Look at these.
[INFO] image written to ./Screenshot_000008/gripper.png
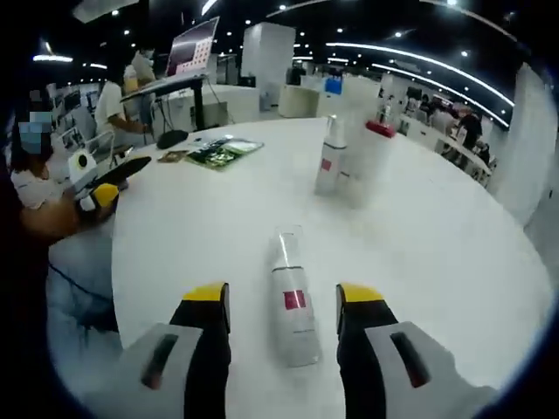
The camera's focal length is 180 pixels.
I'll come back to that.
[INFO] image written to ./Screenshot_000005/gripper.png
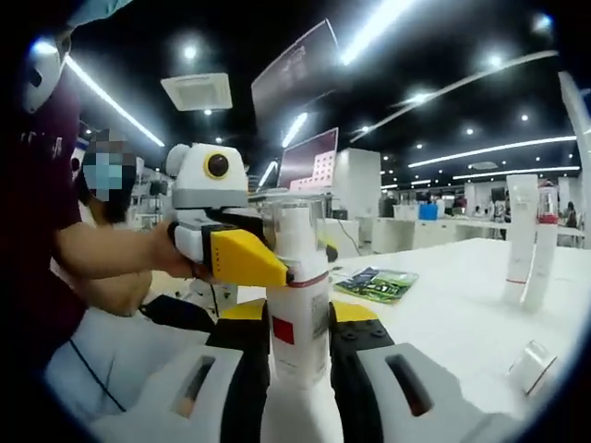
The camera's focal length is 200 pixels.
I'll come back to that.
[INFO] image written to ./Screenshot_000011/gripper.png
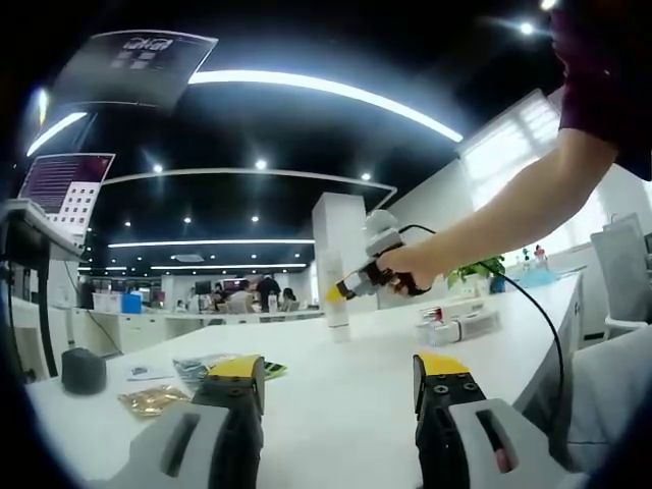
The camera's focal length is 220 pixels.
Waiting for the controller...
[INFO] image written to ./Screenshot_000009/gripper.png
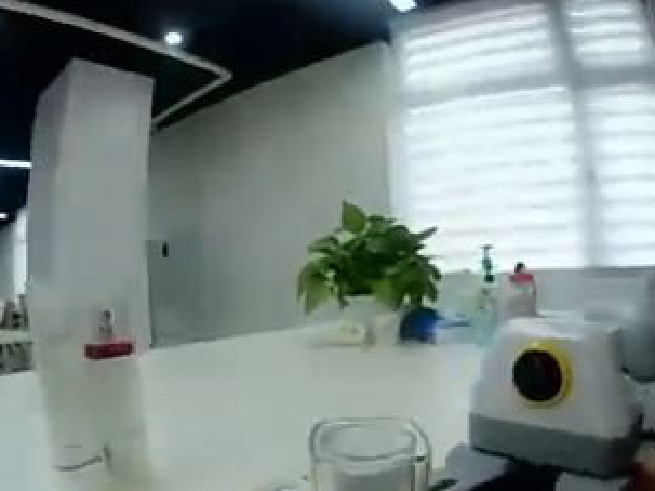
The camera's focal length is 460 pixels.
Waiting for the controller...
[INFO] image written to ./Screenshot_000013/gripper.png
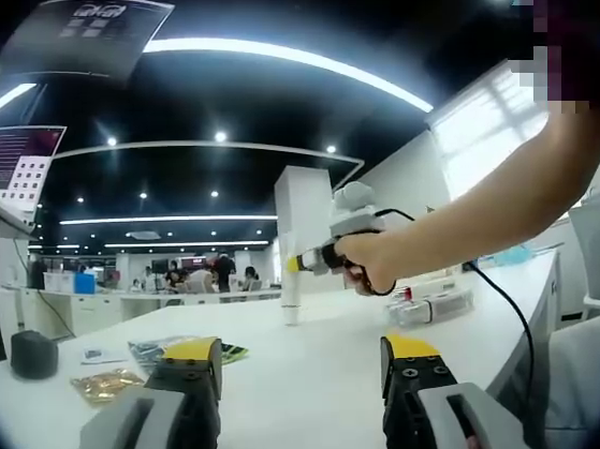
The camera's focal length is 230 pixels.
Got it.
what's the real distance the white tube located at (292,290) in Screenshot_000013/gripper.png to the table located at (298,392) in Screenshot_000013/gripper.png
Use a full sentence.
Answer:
From the white tube located at (292,290) in Screenshot_000013/gripper.png to the table located at (298,392) in Screenshot_000013/gripper.png it is 10.5 inches.
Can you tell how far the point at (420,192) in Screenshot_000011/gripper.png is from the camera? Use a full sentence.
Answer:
The point at (420,192) in Screenshot_000011/gripper.png appears at a camera distance of 128.6 inches.
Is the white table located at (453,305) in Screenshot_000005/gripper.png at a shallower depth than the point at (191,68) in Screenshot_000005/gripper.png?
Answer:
Yes
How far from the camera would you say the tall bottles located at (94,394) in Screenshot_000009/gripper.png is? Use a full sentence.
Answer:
The z-distance from the camera to the tall bottles located at (94,394) in Screenshot_000009/gripper.png is 12.8 inches.
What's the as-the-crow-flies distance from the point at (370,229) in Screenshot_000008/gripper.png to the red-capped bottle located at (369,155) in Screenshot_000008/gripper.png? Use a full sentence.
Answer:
The real-world distance between the point at (370,229) in Screenshot_000008/gripper.png and the red-capped bottle located at (369,155) in Screenshot_000008/gripper.png is approximately 5.3 inches.
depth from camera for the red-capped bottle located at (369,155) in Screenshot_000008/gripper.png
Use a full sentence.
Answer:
Measured from the camera, the red-capped bottle located at (369,155) in Screenshot_000008/gripper.png is 9.9 inches away.
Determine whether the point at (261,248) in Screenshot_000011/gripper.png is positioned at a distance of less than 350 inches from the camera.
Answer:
Yes
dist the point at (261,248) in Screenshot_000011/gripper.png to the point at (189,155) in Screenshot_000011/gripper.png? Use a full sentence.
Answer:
As the crow flies, the point at (261,248) in Screenshot_000011/gripper.png to the point at (189,155) in Screenshot_000011/gripper.png is 127.1 inches.
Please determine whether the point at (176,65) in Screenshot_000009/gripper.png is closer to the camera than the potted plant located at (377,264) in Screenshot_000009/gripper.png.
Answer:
No
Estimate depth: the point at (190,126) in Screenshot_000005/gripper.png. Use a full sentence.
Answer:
In camera coordinates, the point at (190,126) in Screenshot_000005/gripper.png has a depth of 135.7 inches.
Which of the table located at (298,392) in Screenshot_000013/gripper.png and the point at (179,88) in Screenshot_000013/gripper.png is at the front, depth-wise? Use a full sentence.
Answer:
Of the table located at (298,392) in Screenshot_000013/gripper.png and the point at (179,88) in Screenshot_000013/gripper.png, the lower depth value goes to the table located at (298,392) in Screenshot_000013/gripper.png.
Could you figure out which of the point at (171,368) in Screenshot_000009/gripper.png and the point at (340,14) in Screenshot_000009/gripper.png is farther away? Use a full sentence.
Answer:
From the camera's viewpoint, the farther of the point at (171,368) in Screenshot_000009/gripper.png and the point at (340,14) in Screenshot_000009/gripper.png is the point at (340,14) in Screenshot_000009/gripper.png.
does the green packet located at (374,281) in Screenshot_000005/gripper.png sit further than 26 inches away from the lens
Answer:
No
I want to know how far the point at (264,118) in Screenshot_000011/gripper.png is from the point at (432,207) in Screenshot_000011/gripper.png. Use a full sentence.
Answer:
Going straight from the point at (264,118) in Screenshot_000011/gripper.png to the point at (432,207) in Screenshot_000011/gripper.png covers 103.4 inches.
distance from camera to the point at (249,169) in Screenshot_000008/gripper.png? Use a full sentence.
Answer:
The point at (249,169) in Screenshot_000008/gripper.png lies at roughly 19.3 inches from the camera.
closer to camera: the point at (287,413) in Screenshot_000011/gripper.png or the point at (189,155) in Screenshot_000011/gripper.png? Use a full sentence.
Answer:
Of the point at (287,413) in Screenshot_000011/gripper.png and the point at (189,155) in Screenshot_000011/gripper.png, the lower depth value goes to the point at (287,413) in Screenshot_000011/gripper.png.
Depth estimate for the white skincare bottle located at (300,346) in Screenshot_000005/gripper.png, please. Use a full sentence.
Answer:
Looking through the camera, the white skincare bottle located at (300,346) in Screenshot_000005/gripper.png is about 3.4 inches away.
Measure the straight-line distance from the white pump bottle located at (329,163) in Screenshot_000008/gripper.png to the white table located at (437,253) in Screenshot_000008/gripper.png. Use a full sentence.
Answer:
Going straight from the white pump bottle located at (329,163) in Screenshot_000008/gripper.png to the white table located at (437,253) in Screenshot_000008/gripper.png covers 10.9 inches.
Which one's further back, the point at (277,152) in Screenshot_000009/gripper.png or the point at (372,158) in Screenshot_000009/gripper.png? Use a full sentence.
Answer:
Ranking the point at (277,152) in Screenshot_000009/gripper.png and the point at (372,158) in Screenshot_000009/gripper.png by depth, the farther comes out as the point at (277,152) in Screenshot_000009/gripper.png.
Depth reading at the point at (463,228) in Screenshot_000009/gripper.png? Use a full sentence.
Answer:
The z-distance from the camera to the point at (463,228) in Screenshot_000009/gripper.png is 100.0 inches.
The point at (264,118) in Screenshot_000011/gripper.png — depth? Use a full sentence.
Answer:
The range from the camera to the point at (264,118) in Screenshot_000011/gripper.png is 76.0 inches.
